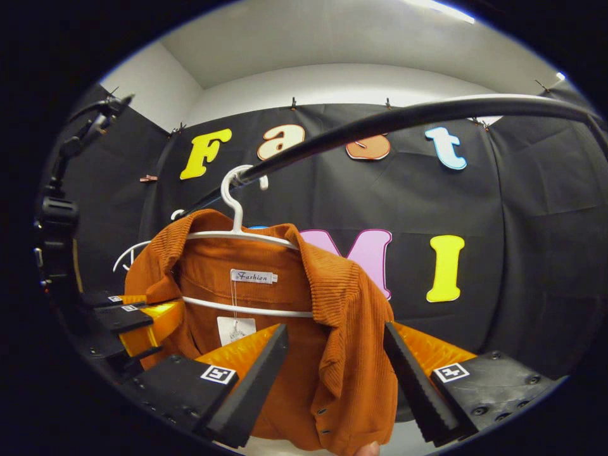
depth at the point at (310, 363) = 8 inches
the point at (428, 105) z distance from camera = 3 inches
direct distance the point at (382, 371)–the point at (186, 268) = 11 inches
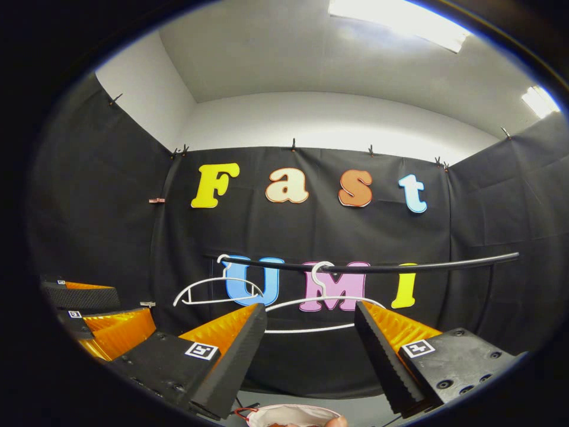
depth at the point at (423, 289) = 30 inches
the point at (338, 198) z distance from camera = 39 inches
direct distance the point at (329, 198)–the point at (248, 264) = 25 inches
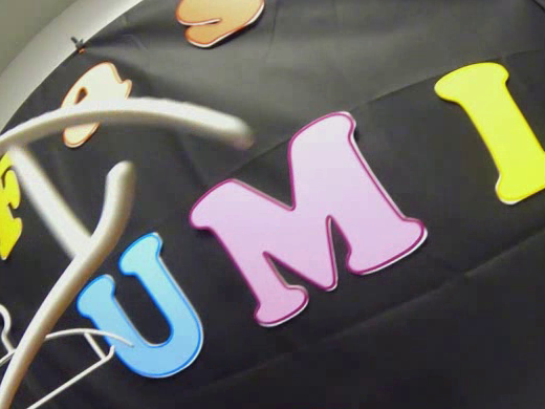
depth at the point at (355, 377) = 20 inches
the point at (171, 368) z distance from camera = 24 inches
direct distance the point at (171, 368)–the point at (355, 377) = 15 inches
